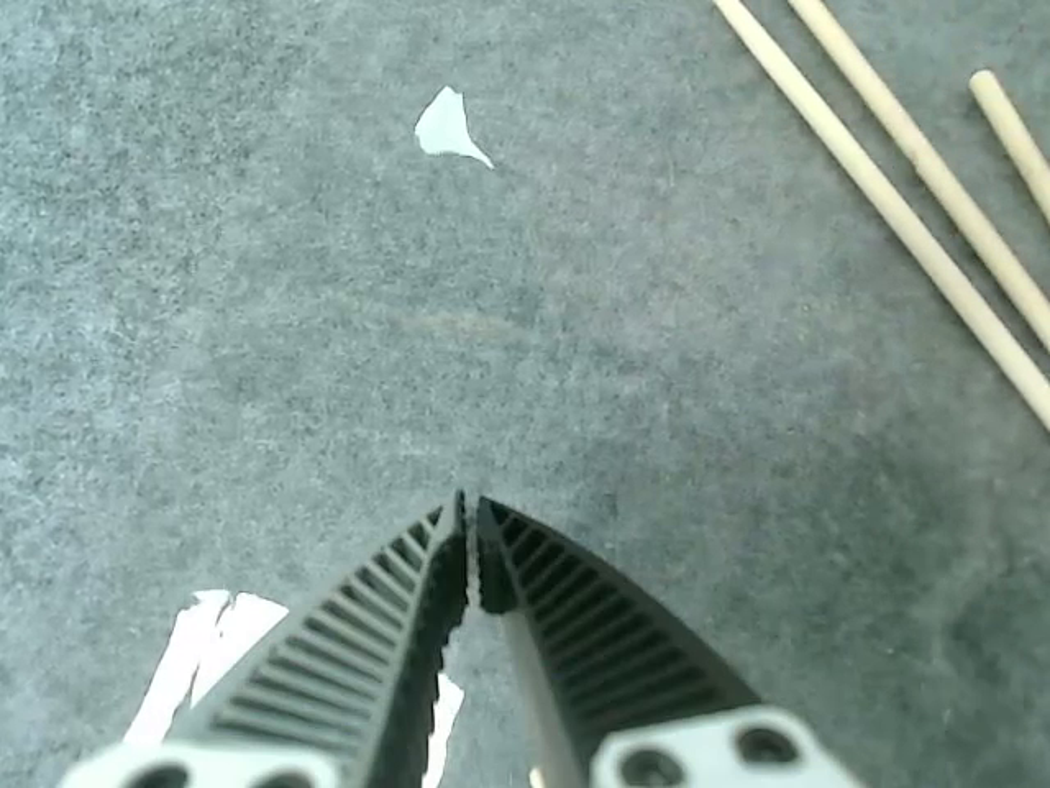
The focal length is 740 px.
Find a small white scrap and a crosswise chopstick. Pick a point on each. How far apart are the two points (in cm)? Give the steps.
Small white scrap: at (443, 132), depth ~ 20.0 cm
Crosswise chopstick: at (986, 89), depth ~ 19.3 cm
Gap in the image plane ~ 14.2 cm
Depth gap = 20.0 - 19.3 = 0.7 cm
Total distance = sqrt(gap in the image plane**2 + depth gap**2) = sqrt(14.2**2 + 0.7**2) = 14.2 cm
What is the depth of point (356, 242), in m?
0.196
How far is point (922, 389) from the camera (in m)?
0.180
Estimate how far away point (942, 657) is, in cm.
16.9
